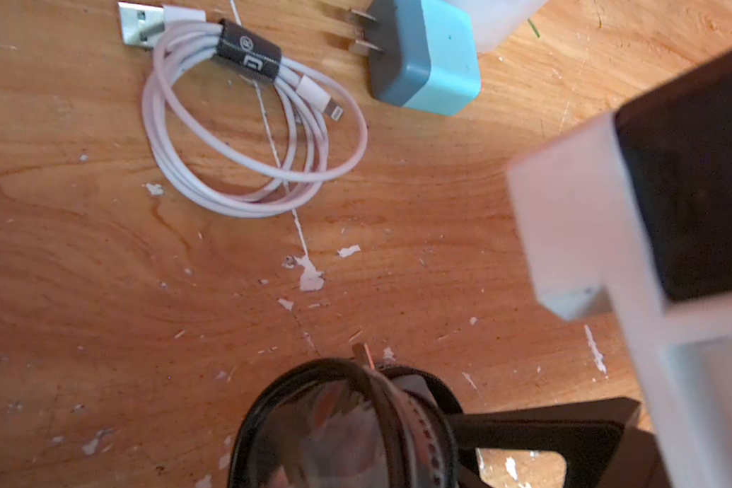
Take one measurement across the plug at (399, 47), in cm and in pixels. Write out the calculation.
Real size ≈ 5.5 cm
Edges: (351, 49), (474, 46)
Apparent size = √((474 - 351)² + (49 - 46)²) = 123 px
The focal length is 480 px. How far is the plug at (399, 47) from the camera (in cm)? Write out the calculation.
Distance = focal length · real size / apparent size = 480 · 5.5 / 123 = 21.5 cm
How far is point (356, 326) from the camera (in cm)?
18.6
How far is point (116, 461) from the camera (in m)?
0.13
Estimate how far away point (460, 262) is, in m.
0.22
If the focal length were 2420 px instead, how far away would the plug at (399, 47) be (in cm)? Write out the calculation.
Distance = focal length · real size / apparent size = 2420 · 5.5 / 123 = 108.2 cm
